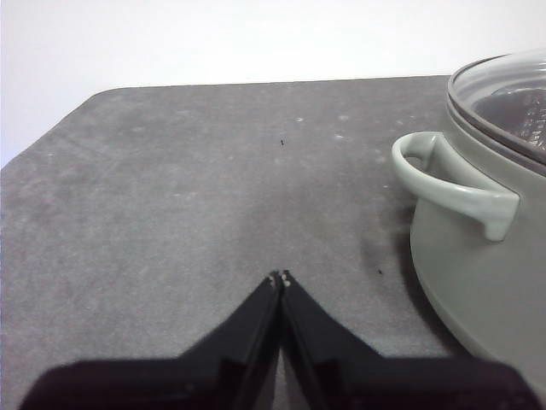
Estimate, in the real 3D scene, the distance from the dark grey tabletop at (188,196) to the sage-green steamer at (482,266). 286mm
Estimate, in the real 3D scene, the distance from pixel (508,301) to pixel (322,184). 244mm
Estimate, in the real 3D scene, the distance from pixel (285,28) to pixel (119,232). 497mm
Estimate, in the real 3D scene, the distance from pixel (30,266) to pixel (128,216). 90mm
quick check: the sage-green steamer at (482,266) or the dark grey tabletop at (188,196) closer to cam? the sage-green steamer
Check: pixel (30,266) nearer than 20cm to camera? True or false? false
